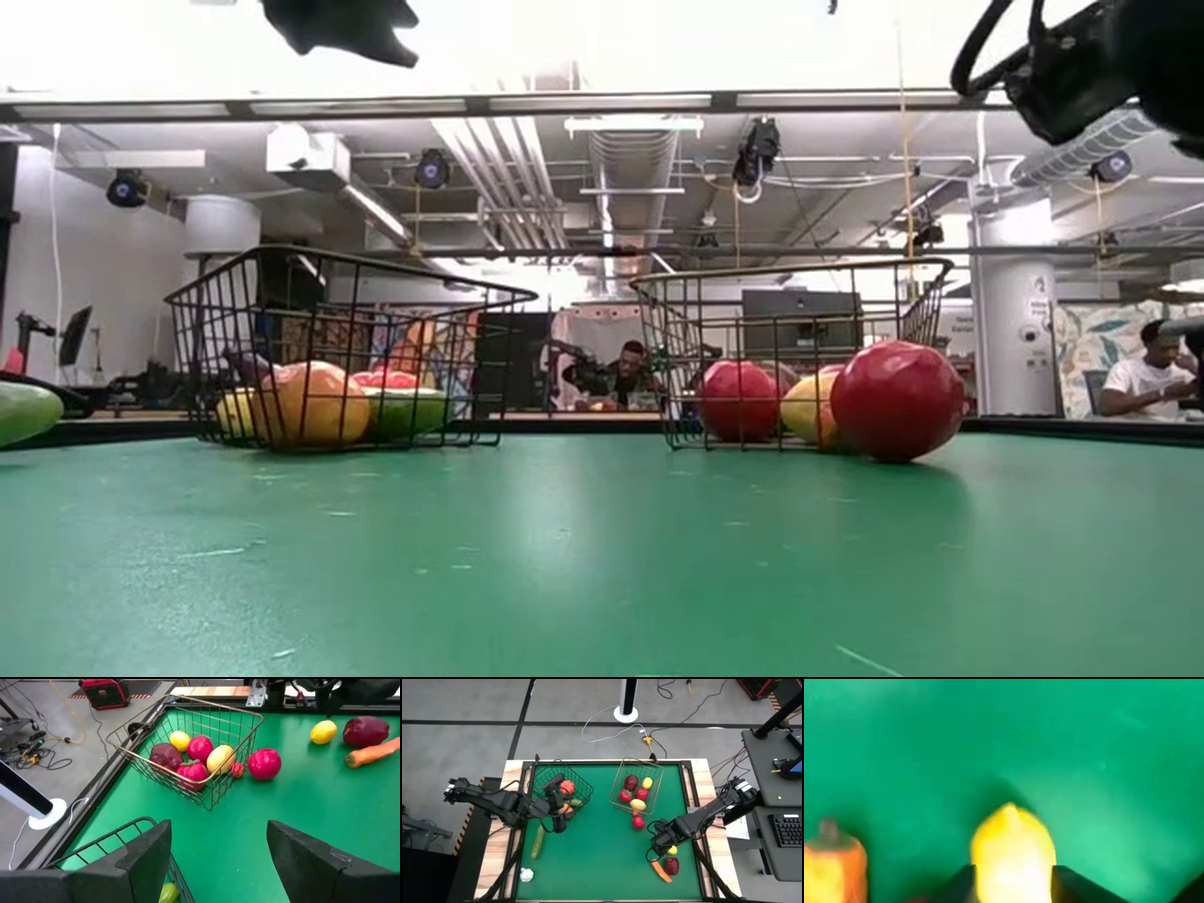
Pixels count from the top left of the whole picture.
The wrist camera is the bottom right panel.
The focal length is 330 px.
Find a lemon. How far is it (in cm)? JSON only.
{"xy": [1013, 875], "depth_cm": 16.4}
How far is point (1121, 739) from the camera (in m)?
0.19
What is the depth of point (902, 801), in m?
0.20
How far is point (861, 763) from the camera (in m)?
0.18
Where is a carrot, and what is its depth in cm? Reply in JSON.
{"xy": [828, 895], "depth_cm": 17.5}
